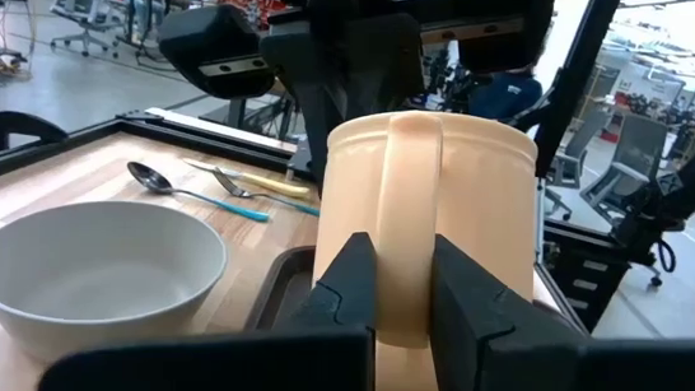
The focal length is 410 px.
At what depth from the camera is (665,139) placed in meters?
2.853

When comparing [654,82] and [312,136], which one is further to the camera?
[654,82]

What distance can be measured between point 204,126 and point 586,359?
86.5cm

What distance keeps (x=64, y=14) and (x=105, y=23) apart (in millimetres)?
384

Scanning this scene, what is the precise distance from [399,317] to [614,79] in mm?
4942

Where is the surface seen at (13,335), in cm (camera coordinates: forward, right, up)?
(28.6, -22.1, -9.3)

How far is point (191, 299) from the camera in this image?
308mm

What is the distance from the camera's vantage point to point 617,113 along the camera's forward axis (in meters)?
3.594

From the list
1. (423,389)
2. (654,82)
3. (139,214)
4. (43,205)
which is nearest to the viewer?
(423,389)

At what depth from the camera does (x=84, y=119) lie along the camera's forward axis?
2.980 metres

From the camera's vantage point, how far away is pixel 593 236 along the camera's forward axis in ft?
2.514

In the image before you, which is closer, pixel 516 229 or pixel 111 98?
pixel 516 229

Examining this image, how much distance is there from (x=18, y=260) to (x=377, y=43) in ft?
1.099

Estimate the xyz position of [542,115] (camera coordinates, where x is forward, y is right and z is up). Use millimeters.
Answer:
(674, 332, 136)

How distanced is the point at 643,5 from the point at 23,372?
509.4 centimetres

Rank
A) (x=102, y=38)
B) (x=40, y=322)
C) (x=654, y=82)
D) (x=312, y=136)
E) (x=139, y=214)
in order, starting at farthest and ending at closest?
(x=102, y=38)
(x=654, y=82)
(x=139, y=214)
(x=40, y=322)
(x=312, y=136)

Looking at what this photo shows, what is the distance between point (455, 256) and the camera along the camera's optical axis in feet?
0.294

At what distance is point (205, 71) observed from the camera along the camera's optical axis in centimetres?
22.8

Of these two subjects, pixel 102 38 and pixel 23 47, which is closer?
pixel 23 47

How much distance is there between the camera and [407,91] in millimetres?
208

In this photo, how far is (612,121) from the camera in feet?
11.769

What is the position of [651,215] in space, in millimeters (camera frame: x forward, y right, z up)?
(701, 544, -37)

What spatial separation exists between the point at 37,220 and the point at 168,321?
6.18 inches
